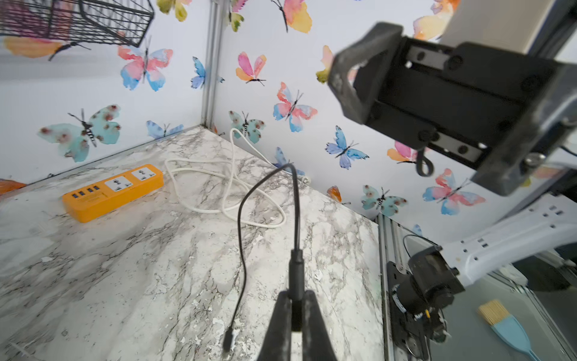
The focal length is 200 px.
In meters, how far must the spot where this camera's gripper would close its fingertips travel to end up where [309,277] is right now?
0.377

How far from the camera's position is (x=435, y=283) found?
1.221ft

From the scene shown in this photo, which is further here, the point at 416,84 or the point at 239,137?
the point at 239,137

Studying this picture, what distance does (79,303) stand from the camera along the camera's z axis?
27.9 cm

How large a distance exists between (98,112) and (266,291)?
514 millimetres

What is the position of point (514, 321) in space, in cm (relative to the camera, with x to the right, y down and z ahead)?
(60.8, 35.1, 54.8)

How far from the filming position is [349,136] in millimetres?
663

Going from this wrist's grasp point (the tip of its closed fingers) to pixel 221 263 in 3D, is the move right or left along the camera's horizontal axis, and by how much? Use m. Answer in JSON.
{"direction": "left", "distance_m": 0.137}

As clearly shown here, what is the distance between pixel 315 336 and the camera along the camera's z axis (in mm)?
66

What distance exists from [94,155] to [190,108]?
305 millimetres

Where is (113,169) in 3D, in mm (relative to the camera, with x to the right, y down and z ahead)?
(-406, -30, 462)

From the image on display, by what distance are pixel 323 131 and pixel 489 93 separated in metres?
0.574

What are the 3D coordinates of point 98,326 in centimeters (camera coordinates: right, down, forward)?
(-25.8, 17.8, 26.9)

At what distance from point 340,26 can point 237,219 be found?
541 mm

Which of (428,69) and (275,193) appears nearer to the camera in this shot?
(428,69)

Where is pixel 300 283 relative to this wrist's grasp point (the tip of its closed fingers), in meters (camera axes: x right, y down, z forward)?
(0.004, -0.009, -0.004)

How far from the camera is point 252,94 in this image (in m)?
0.703

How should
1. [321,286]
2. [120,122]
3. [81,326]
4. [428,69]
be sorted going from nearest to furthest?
[428,69], [81,326], [321,286], [120,122]

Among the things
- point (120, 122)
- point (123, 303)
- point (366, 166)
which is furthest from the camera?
point (366, 166)

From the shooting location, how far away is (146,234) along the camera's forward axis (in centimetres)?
38.2

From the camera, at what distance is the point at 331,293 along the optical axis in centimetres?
43.5

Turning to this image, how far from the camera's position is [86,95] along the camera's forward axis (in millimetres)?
417

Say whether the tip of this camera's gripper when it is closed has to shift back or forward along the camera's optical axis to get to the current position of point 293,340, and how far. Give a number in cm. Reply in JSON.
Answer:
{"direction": "back", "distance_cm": 3.1}

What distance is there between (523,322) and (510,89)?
820 mm

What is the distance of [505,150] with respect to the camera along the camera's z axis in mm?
119

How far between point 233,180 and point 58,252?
35.0 centimetres
